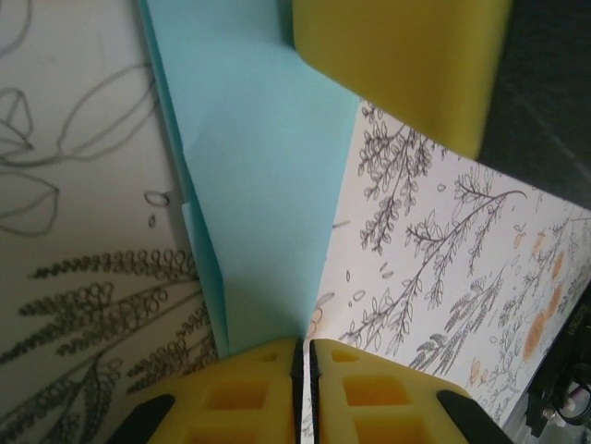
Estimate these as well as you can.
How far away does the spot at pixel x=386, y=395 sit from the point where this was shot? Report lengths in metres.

0.071

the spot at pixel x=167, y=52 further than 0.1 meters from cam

no

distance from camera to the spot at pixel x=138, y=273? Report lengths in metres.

0.064

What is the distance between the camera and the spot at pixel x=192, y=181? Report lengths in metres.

0.066

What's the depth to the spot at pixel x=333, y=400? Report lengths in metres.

0.061

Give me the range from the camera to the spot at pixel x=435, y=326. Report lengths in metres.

0.150

